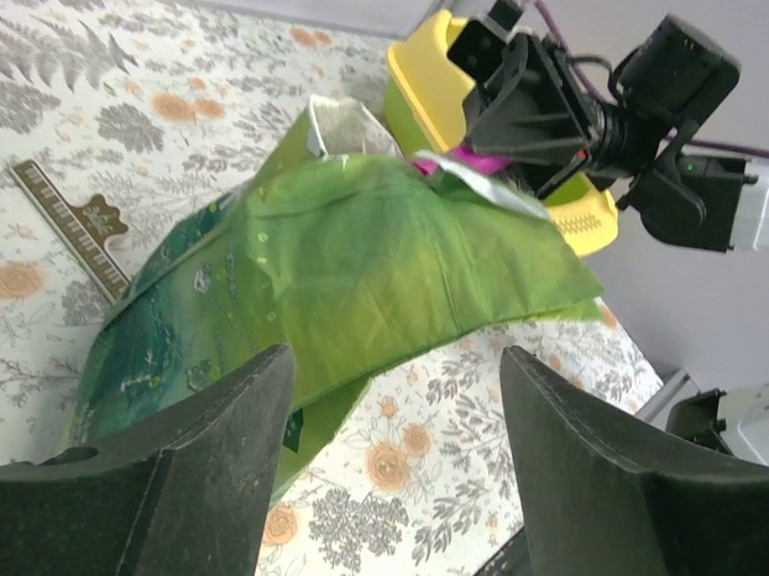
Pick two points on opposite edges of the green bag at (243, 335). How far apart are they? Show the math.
True size ≈ 23.1 cm
Edge pixels: (67, 436), (484, 198)
Size in the image = √((484 - 67)² + (436 - 198)²) = 480 px
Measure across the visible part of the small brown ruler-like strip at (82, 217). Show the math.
True size ≈ 4.4 cm
Edge pixels: (59, 236), (106, 199)
Size in the image = √((106 - 59)² + (236 - 199)²) = 60 px
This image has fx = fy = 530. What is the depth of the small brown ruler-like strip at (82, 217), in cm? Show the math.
Distance = focal length · true size / size in the image = 530 · 4.4 / 60 = 38.9 cm
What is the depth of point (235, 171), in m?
0.538
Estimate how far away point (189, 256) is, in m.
0.242
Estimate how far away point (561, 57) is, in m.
0.362
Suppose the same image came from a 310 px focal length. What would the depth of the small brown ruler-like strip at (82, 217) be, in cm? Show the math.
Distance = focal length · true size / size in the image = 310 · 4.4 / 60 = 22.7 cm
